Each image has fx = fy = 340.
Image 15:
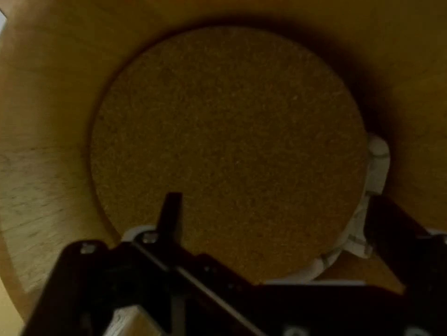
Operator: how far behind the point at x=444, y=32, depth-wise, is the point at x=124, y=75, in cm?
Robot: approximately 6.4 centimetres
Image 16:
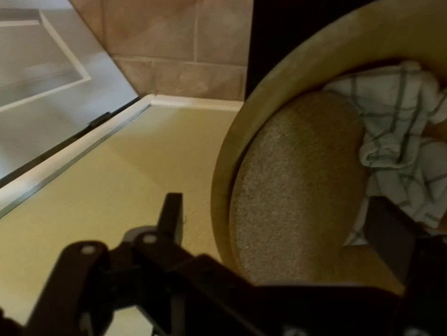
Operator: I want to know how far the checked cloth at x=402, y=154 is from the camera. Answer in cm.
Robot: approximately 33.8 centimetres
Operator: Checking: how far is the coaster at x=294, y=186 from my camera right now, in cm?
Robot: approximately 28.7 centimetres
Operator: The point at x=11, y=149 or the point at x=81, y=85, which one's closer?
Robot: the point at x=11, y=149
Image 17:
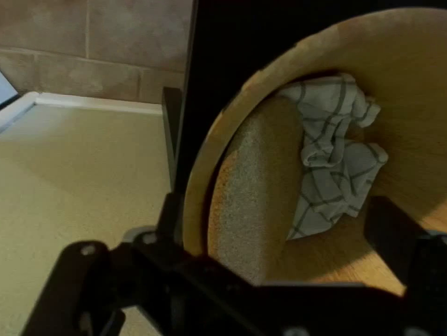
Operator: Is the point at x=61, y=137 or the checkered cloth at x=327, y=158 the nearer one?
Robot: the checkered cloth at x=327, y=158
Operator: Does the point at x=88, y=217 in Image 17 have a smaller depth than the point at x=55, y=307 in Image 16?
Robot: no
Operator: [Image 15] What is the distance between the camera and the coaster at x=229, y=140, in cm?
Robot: approximately 23.2 centimetres
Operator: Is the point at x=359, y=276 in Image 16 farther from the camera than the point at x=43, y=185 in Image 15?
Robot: yes
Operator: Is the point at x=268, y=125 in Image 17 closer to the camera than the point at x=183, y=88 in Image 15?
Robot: no
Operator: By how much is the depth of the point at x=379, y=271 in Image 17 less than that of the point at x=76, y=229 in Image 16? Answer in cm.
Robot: 8.9 centimetres
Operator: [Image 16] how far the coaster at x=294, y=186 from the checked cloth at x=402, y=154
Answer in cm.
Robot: approximately 12.8 centimetres
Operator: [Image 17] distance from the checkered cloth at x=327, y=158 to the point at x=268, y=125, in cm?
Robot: approximately 11.7 centimetres
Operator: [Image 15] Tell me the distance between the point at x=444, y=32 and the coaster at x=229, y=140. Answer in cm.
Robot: approximately 12.7 centimetres
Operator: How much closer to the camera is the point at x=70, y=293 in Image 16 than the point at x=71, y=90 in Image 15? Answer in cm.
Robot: 11.5 centimetres
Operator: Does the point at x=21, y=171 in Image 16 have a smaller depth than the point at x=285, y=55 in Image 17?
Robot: no
